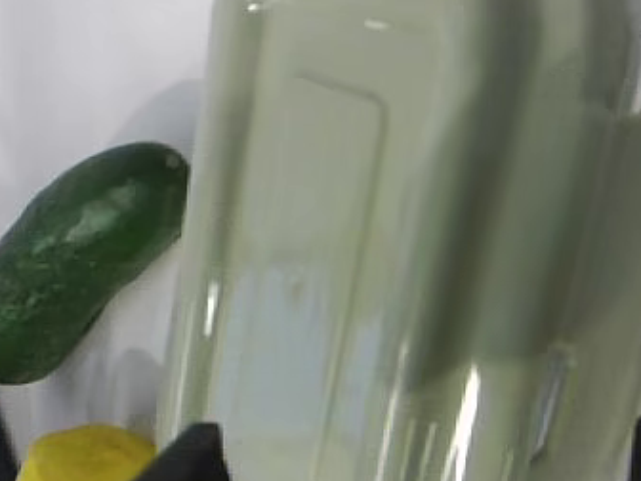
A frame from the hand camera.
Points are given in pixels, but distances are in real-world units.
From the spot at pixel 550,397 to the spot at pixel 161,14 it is 24.8 cm.
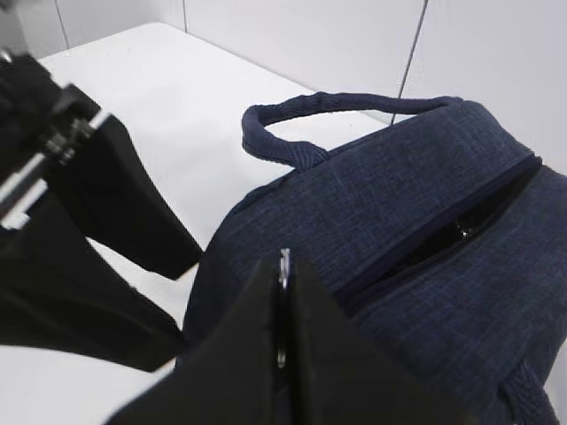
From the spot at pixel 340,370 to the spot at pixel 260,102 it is 57.0 cm.
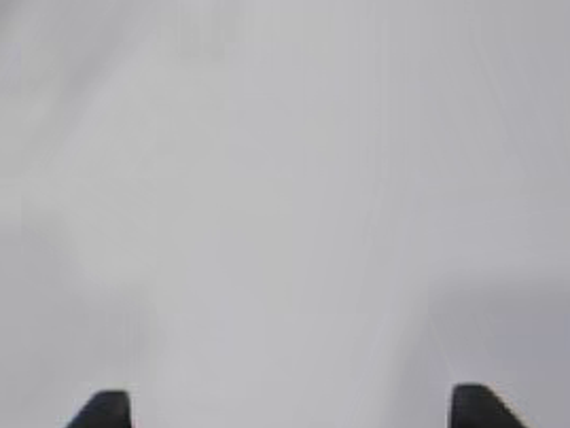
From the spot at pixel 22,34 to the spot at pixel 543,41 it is 24.6 cm.
